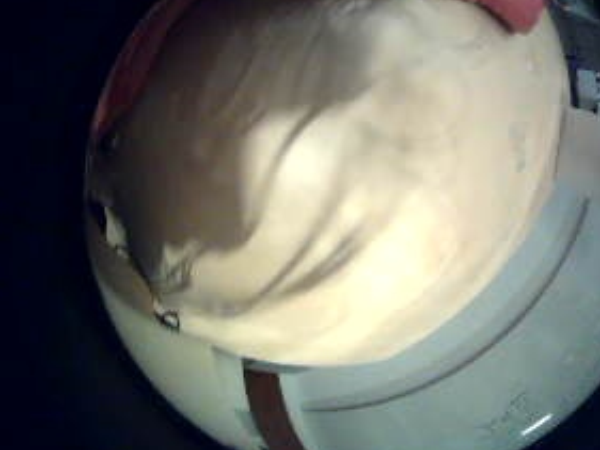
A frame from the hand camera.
Distance from camera: which is greater, the point at [270, 180] or the point at [319, 303]?
[A] the point at [270, 180] [B] the point at [319, 303]
B
dist the point at [310, 318] to the point at [487, 178]?
[A] 15.7 centimetres [B] 8.8 centimetres [C] 4.9 centimetres [D] 28.1 centimetres
A
What's the extra depth of the point at [310, 318] beyond the point at [487, 178]?
[A] 6.4 centimetres [B] 3.4 centimetres
A
State how much farther from the camera the point at [445, 239] is than the point at [447, 114].
[A] 2.1 centimetres [B] 4.0 centimetres [C] 7.6 centimetres
B
Work out how far the point at [270, 180] is from the point at [445, 239].
[A] 10.8 centimetres [B] 5.7 centimetres [C] 39.1 centimetres [D] 20.6 centimetres
A
Depth estimate for the point at [413, 190], please.
[A] 3.5 centimetres [B] 5.7 centimetres [C] 2.1 centimetres [D] 1.3 centimetres
B
